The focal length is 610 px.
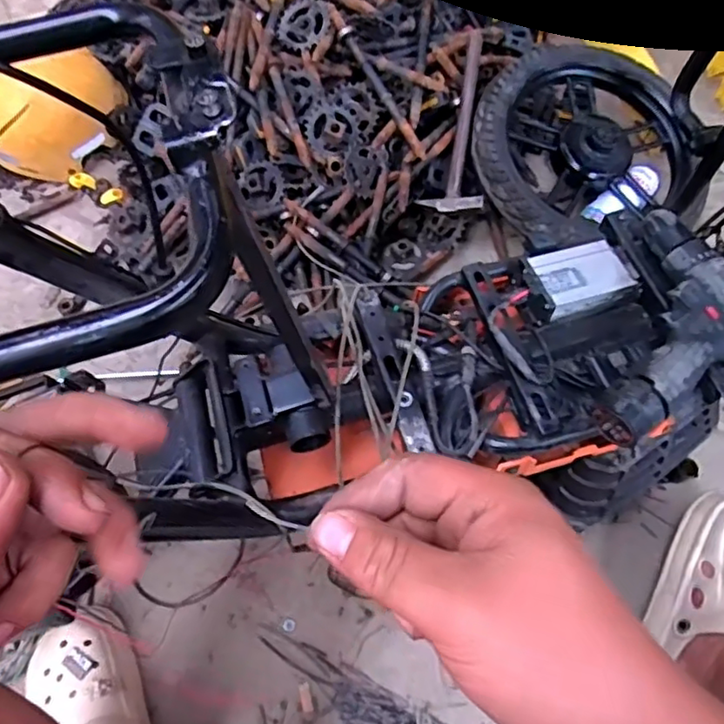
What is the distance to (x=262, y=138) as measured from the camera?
1.037 metres

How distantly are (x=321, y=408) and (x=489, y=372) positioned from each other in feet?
0.651

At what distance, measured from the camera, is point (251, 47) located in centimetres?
104.0

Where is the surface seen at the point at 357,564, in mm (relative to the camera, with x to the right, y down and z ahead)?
(-2, 71, 214)

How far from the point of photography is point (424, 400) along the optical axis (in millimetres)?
592

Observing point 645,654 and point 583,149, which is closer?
point 645,654

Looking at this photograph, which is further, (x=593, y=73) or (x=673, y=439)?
(x=593, y=73)

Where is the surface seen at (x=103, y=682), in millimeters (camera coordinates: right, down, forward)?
(-296, 367, 697)

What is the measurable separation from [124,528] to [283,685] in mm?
659

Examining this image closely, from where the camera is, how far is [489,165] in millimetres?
972

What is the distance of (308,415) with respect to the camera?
56.2cm

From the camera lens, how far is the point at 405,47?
1.058 metres

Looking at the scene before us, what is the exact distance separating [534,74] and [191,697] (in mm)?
1066

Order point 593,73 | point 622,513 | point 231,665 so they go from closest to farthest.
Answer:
point 231,665
point 622,513
point 593,73

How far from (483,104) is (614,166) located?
240 mm

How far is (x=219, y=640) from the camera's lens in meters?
0.790

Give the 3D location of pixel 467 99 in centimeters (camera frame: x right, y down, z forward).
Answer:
(17.4, -43.2, 100.2)

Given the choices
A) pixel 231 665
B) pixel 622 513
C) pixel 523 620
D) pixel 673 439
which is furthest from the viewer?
pixel 622 513

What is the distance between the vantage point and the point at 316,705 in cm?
75.6

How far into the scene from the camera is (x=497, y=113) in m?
1.000

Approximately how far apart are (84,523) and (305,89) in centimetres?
98.3

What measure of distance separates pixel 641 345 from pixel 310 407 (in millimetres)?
336

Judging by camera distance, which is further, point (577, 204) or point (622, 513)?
point (577, 204)
